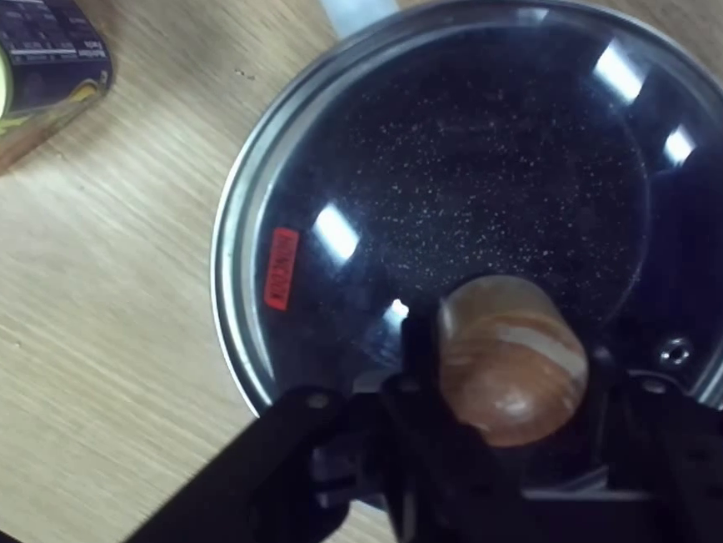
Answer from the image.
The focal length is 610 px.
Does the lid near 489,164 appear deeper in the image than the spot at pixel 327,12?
nope
